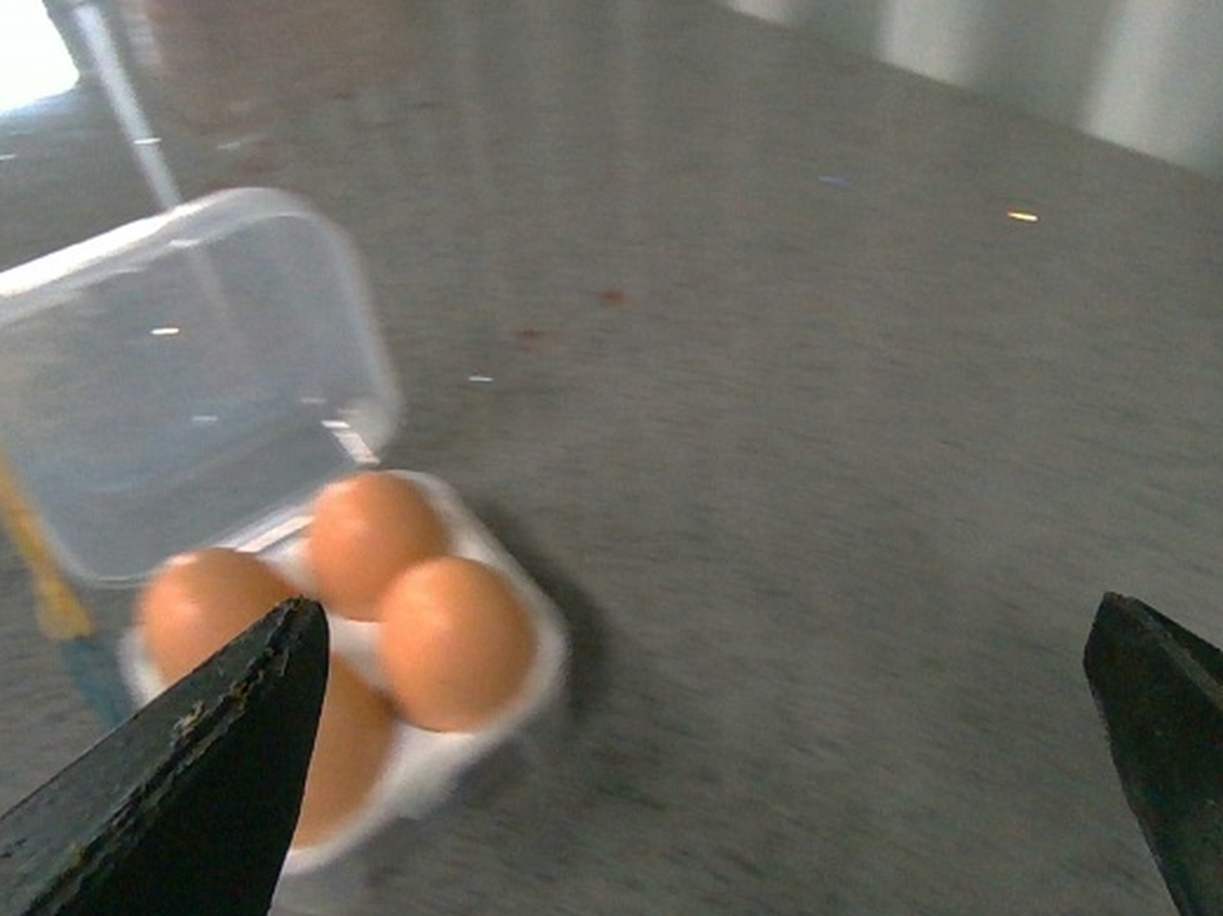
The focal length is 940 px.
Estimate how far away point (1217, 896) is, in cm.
8.2
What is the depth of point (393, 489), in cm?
27.4
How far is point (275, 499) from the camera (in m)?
0.312
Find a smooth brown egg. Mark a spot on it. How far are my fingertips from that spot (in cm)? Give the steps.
Where the fingertips would meet: pixel (688, 626), depth ≈ 10.0 cm
Smooth brown egg: pixel (458, 632), depth ≈ 23.2 cm
Forward = object depth - fingertip depth = 23.2 - 10.0 = 13.2 cm
Right of the fingertips ≈ -4.7 cm
Down from the fingertips ≈ 3.1 cm
Distance = √(forward² + right² + down²) = √(13.2² + (-4.7)² + 3.1²) = 14.4 cm
